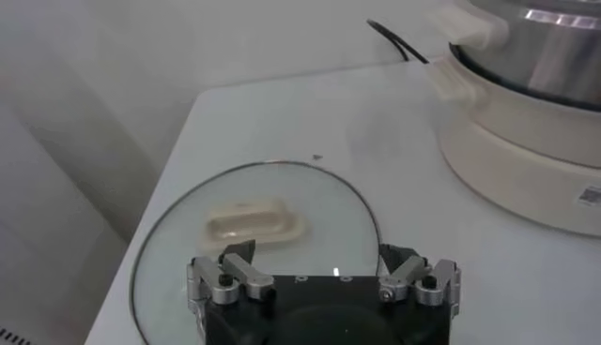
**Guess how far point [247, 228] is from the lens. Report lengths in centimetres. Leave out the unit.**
32.9

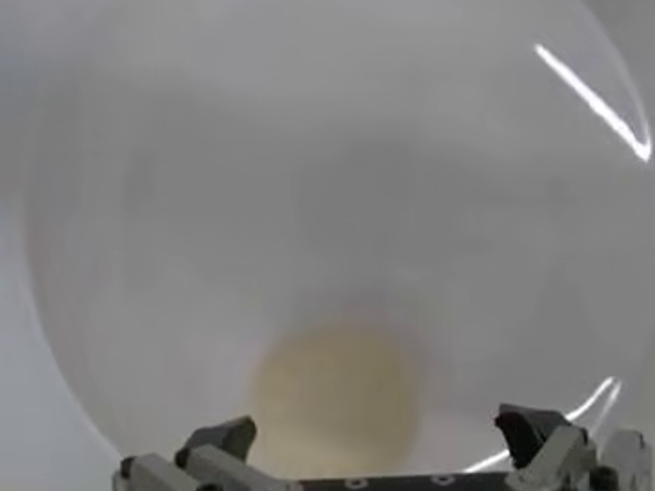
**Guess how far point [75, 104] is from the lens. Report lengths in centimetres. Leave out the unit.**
29.7

